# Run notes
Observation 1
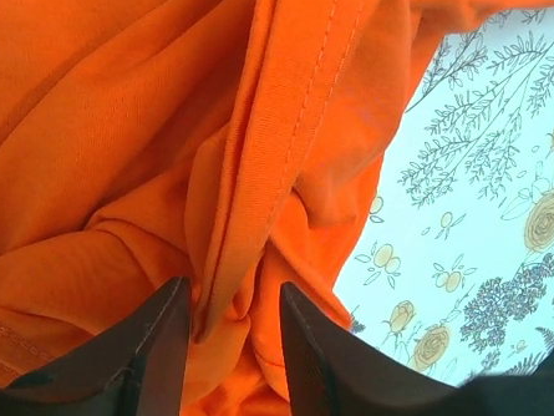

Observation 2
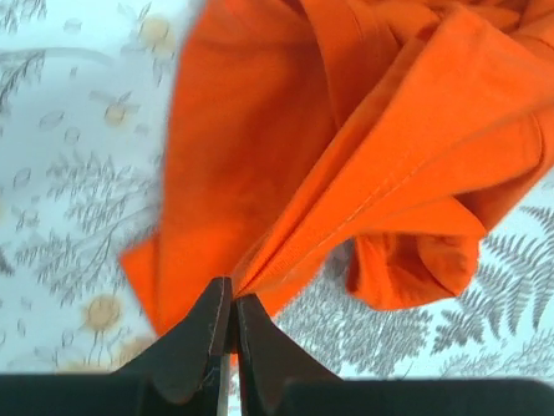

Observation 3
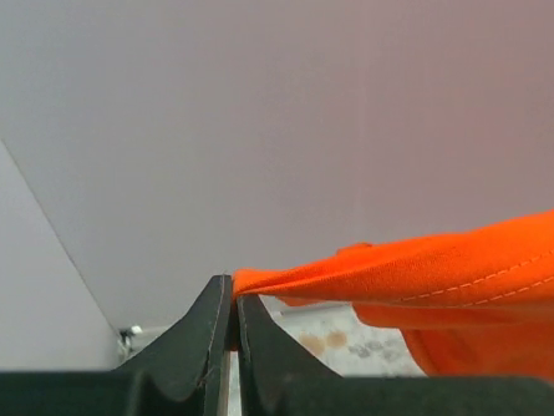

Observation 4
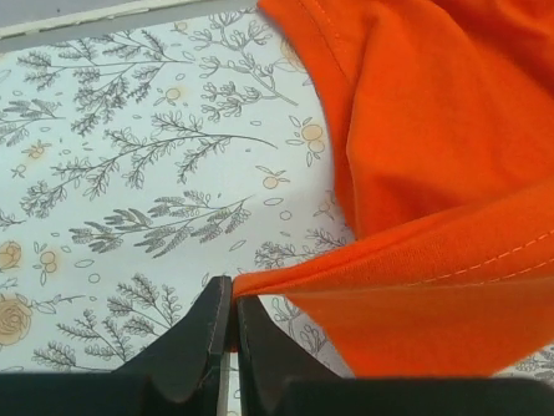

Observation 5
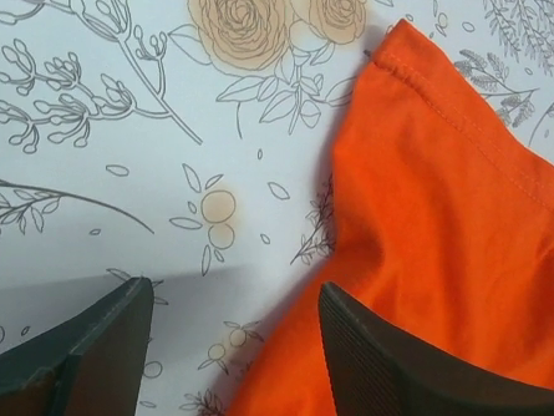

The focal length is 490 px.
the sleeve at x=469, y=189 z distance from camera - 22.1cm
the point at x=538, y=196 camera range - 24.8cm
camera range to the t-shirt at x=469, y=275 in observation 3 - 12.6cm
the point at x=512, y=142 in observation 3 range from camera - 57.5cm
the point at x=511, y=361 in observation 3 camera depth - 15.0cm
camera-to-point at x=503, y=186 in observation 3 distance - 61.7cm
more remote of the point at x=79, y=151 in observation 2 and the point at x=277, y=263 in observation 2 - the point at x=79, y=151 in observation 2
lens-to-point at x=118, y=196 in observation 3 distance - 56.3cm
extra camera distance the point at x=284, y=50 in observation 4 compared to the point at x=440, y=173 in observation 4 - 5.1cm
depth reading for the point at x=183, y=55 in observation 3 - 46.7cm
